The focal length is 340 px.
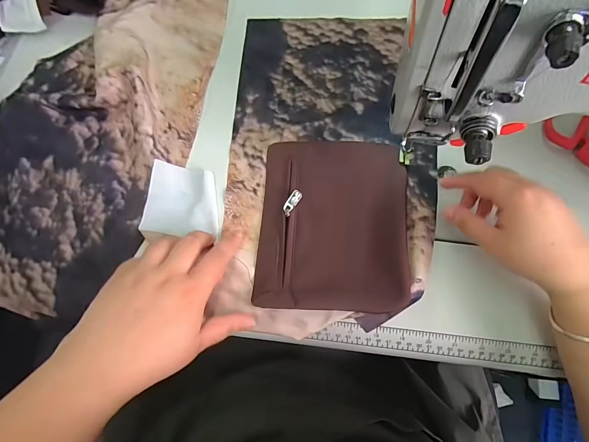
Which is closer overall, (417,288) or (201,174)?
(417,288)

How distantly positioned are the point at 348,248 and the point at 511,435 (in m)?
0.965

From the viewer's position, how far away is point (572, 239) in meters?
0.237

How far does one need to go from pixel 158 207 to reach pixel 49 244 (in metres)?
0.111

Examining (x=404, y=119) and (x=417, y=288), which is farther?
(x=417, y=288)

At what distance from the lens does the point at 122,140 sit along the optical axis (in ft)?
1.342

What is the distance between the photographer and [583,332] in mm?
230

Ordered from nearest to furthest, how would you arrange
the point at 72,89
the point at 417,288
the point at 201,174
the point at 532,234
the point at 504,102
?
the point at 504,102, the point at 532,234, the point at 417,288, the point at 201,174, the point at 72,89

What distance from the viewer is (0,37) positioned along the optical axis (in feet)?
1.583

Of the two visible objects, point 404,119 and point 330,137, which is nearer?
point 404,119

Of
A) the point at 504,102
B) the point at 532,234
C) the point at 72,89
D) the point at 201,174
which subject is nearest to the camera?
the point at 504,102

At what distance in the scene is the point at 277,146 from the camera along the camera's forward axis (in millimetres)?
386

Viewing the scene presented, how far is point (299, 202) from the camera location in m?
0.356

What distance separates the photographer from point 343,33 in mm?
439

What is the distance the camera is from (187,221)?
37.2 centimetres

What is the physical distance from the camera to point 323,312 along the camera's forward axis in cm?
31.5

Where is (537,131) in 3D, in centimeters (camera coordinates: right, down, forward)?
(27.5, -10.1, 35.9)

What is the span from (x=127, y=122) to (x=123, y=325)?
258 millimetres

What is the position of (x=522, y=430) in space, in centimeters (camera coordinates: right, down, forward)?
(63.4, 58.3, 82.9)

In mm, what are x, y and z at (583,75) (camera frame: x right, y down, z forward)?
(165, -83, 181)

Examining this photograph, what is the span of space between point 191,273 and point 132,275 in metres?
0.042

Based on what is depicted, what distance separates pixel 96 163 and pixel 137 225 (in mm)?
87

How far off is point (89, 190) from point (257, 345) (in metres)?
0.252
